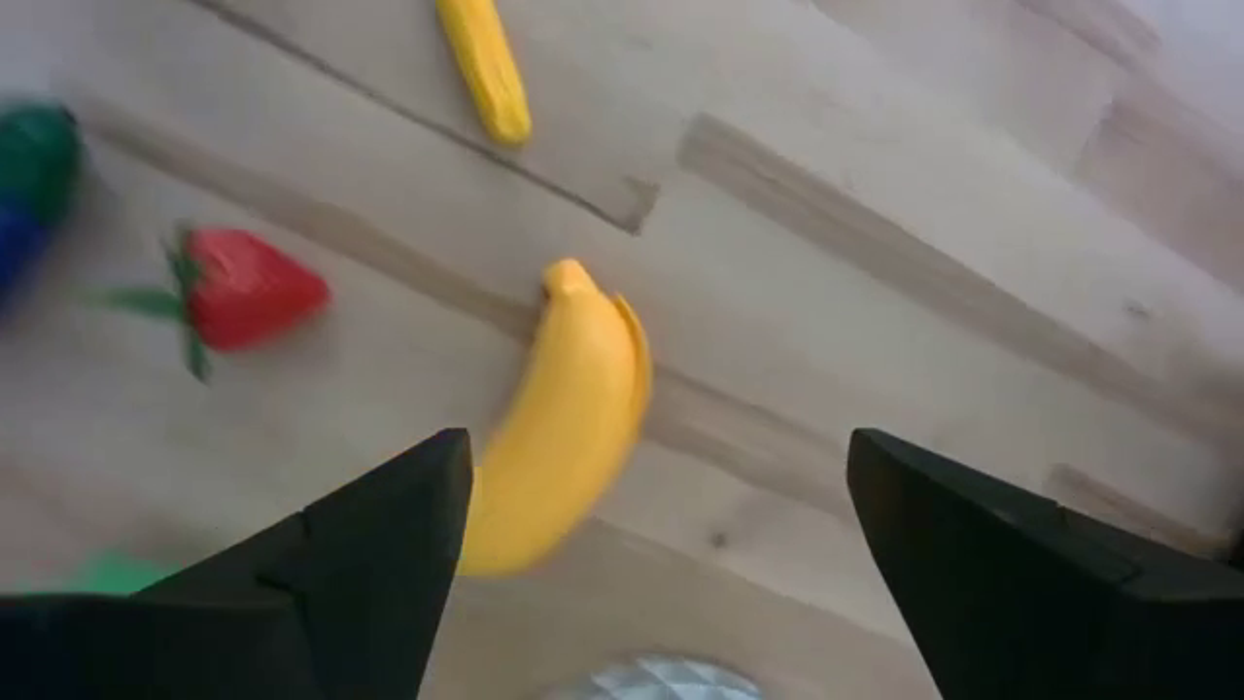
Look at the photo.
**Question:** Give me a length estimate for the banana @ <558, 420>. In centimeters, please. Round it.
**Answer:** 8 cm

